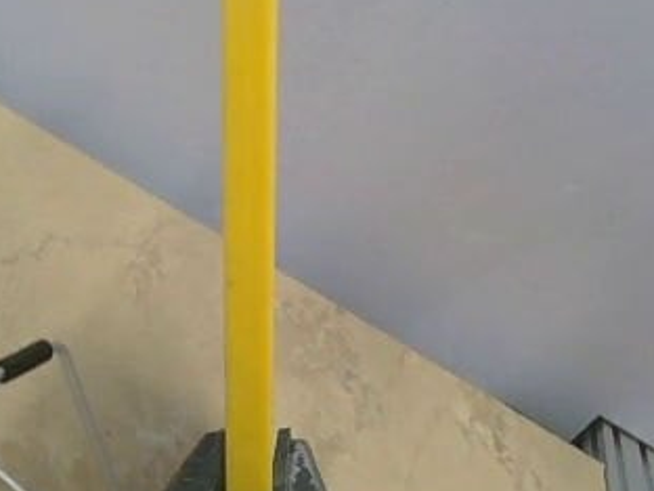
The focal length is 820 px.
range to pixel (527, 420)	67.9 centimetres
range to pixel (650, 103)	58.6 centimetres
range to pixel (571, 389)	70.8 centimetres
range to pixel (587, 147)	60.8 centimetres
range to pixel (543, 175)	62.3 centimetres
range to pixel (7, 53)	65.9 centimetres
